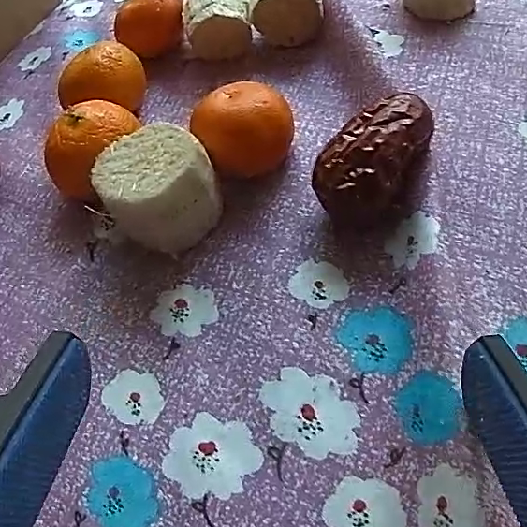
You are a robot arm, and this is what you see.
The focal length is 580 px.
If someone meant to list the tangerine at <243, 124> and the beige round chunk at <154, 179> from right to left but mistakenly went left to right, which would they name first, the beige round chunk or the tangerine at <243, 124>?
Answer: the beige round chunk
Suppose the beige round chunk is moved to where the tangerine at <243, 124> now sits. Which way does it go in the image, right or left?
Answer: right
